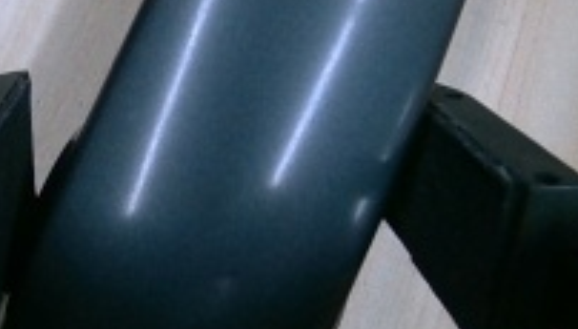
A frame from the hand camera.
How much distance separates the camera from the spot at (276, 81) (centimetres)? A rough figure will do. ~8 cm
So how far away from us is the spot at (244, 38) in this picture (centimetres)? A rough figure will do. ~8 cm
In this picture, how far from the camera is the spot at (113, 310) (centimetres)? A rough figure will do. ~8 cm
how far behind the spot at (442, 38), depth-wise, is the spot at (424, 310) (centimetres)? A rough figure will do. ~7 cm
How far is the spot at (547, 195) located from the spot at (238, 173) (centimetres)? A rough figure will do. ~3 cm
